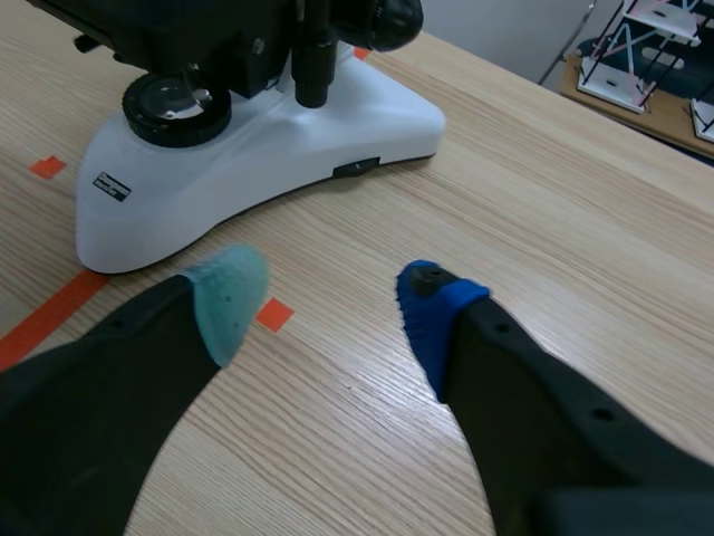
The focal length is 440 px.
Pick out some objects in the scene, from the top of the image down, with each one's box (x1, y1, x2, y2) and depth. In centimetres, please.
- white and black microscope: [29, 0, 445, 274], 28.9 cm
- brown wooden board: [560, 56, 714, 157], 98.0 cm
- red tape: [29, 156, 66, 180], 33.0 cm
- red tape: [0, 270, 109, 371], 26.4 cm
- red tape: [257, 298, 293, 332], 29.8 cm

